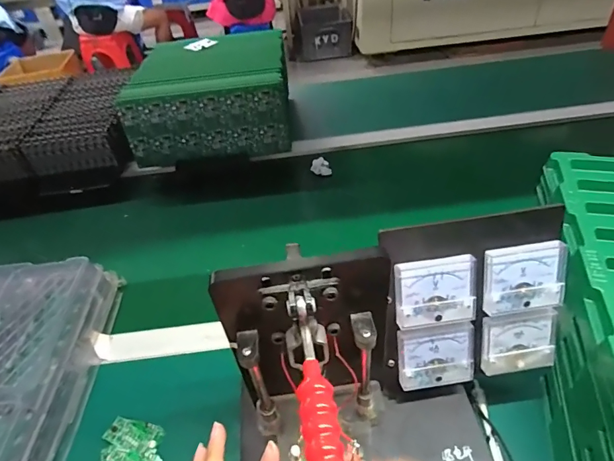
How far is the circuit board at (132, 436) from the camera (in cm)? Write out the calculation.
Opposite edges: (101, 436), (163, 436)
Actual size ~ 6.6 cm
Size in pixels = 163 - 101 = 62 px
Focal length ~ 400 px
Depth = focal length * actual size / size in pixels = 400 * 6.6 / 62 = 42.6 cm
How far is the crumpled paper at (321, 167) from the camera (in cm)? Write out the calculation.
Opposite edges: (310, 170), (332, 170)
Actual size ~ 4.3 cm
Size in pixels = 332 - 310 = 22 px
Depth = focal length * actual size / size in pixels = 400 * 4.3 / 22 = 78.2 cm
